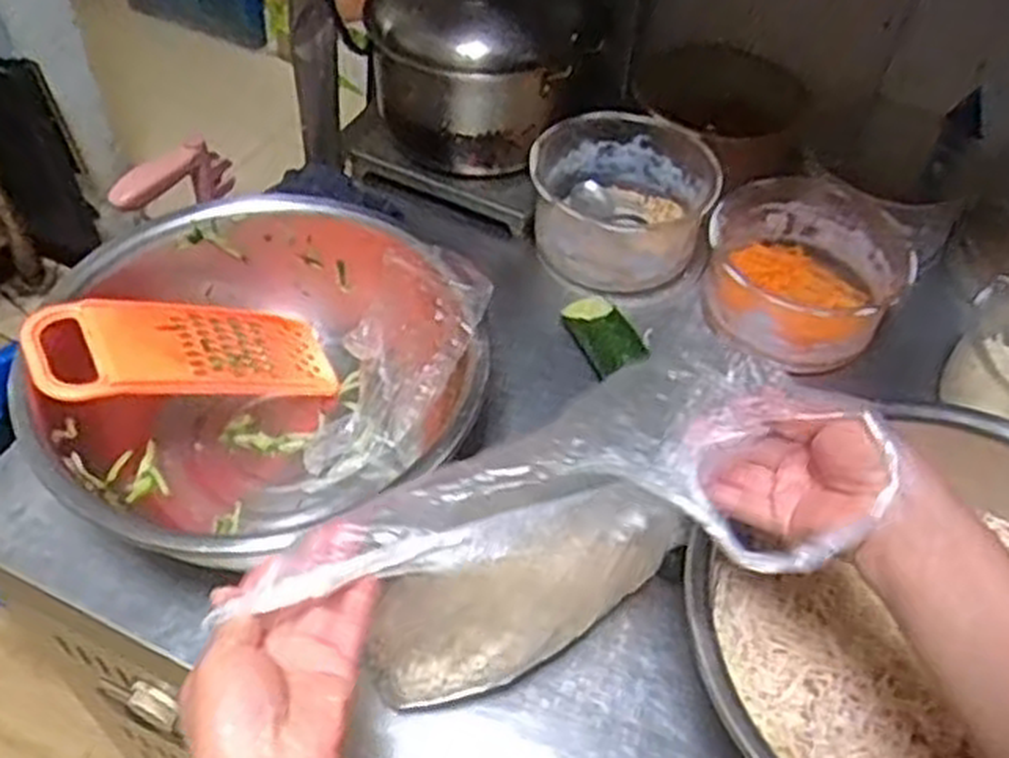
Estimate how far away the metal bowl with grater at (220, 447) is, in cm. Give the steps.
Opposite edges: (8, 382), (488, 382)
True span ≈ 38.0 cm
Span in pixels = 488 − 8 = 480 px
Focal length ≈ 930 px
Depth = focal length × true span ÷ span in pixels = 930 × 38.0 ÷ 480 = 73.6 cm
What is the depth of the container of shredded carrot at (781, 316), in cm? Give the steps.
Opposite edges: (703, 276), (916, 276)
True span ≈ 19.6 cm
Span in pixels = 916 − 703 = 213 px
Depth = focal length × true span ÷ span in pixels = 930 × 19.6 ÷ 213 = 85.6 cm
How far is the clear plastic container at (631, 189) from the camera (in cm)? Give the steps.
Opposite edges: (530, 179), (723, 179)
True span ≈ 18.9 cm
Span in pixels = 723 − 530 = 193 px
Depth = focal length × true span ÷ span in pixels = 930 × 18.9 ÷ 193 = 91.1 cm
